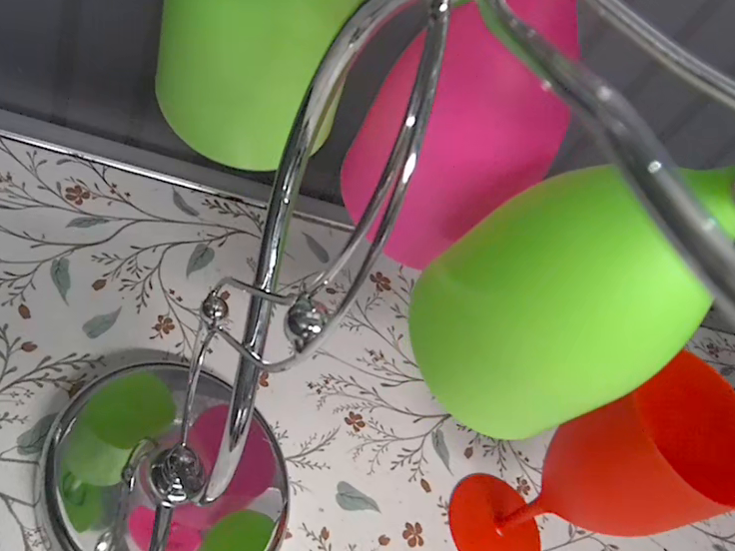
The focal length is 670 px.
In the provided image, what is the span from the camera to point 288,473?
39.8 centimetres

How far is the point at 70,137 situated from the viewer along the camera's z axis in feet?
1.595

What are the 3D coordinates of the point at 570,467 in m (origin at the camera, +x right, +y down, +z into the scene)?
(0.108, 0.101, 0.376)

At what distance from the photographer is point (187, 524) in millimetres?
347

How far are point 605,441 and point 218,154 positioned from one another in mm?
235

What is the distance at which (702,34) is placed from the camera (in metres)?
0.533

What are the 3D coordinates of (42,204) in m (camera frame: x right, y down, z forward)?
(-0.223, -0.044, 0.442)

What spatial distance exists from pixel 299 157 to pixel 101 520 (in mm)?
225

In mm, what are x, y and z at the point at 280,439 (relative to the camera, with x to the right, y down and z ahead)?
(-59, 102, 428)

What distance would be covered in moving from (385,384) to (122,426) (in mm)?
204

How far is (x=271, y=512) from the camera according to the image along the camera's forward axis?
374 mm

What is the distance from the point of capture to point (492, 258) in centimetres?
23.8

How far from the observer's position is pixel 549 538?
0.488 meters

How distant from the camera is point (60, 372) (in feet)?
1.251

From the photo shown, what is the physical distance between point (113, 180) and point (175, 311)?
0.361ft

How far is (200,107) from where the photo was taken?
264mm
